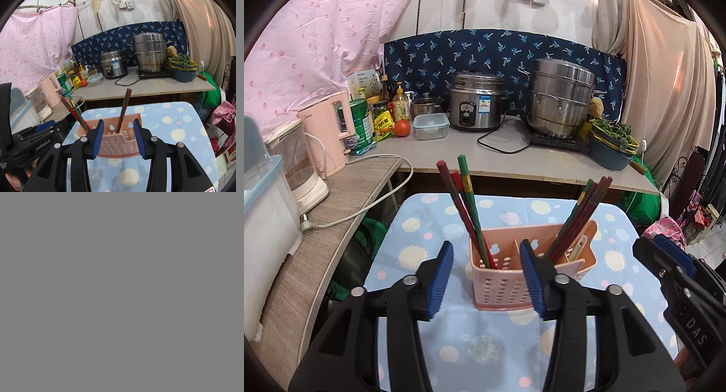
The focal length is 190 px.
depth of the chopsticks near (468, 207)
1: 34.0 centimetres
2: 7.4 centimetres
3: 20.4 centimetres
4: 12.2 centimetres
3
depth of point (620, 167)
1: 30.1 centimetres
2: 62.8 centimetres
2
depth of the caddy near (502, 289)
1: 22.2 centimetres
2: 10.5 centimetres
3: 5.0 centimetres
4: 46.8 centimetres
1
